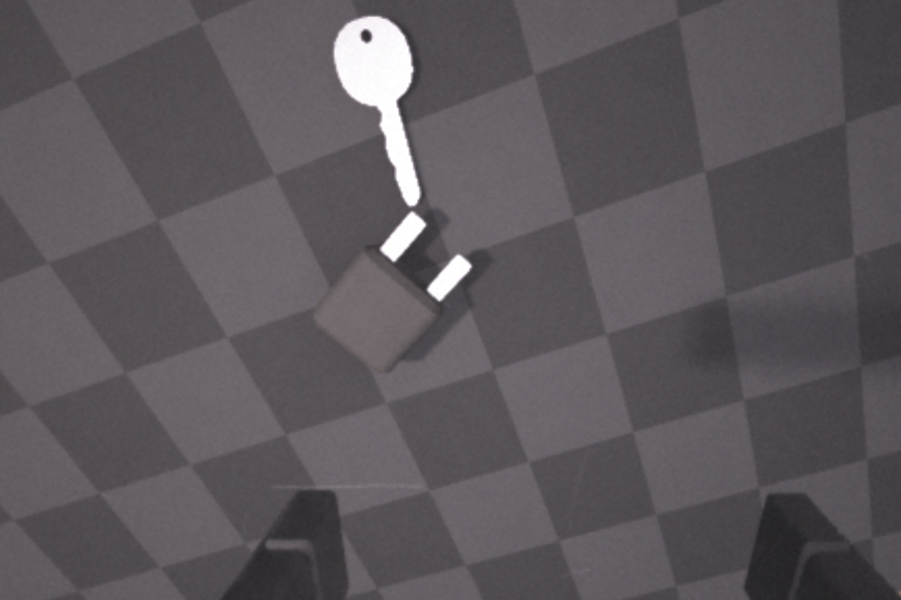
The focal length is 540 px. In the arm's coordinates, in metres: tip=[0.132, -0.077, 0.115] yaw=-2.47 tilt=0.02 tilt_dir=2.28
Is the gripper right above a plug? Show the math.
Plug: at (385, 302)
Where the gripper would land: (524, 327)
Offset right in the picture: about -0.052 m
Offset up in the picture: about 0.016 m
Picture right, in the arm's axes = (cos(yaw), sin(yaw)) = (cos(-2.47), sin(-2.47)) = (-0.783, -0.622)
Picture up, in the arm's axes = (-sin(yaw), cos(yaw)) = (0.622, -0.783)
Move = offset right * picture right + offset up * picture up = -0.052 * (-0.783, -0.622) + 0.016 * (0.622, -0.783) = (0.051, 0.020) m
Target = tip + move = (0.132, -0.077) + (0.051, 0.020) = (0.183, -0.057) m
Length of the move = sqrt(0.051^2 + 0.020^2) = 0.055 m
Lined up (within 0.02 m)? 0.055 >= 0.02, so no
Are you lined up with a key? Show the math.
Key: at (380, 84)
Where the gripper would land: (524, 327)
Offset right in the picture: about -0.051 m
Offset up in the picture: about 0.087 m
Picture right, in the arm's axes = (cos(yaw), sin(yaw)) = (cos(-2.47), sin(-2.47)) = (-0.783, -0.622)
Picture up, in the arm's axes = (-sin(yaw), cos(yaw)) = (0.622, -0.783)
Move = offset right * picture right + offset up * picture up = -0.051 * (-0.783, -0.622) + 0.087 * (0.622, -0.783) = (0.094, -0.036) m
Target = tip + move = (0.132, -0.077) + (0.094, -0.036) = (0.226, -0.113) m
Length of the move = sqrt(0.094^2 + (-0.036)^2) = 0.101 m
Lined up (within 0.02 m)? 0.101 >= 0.02, so no
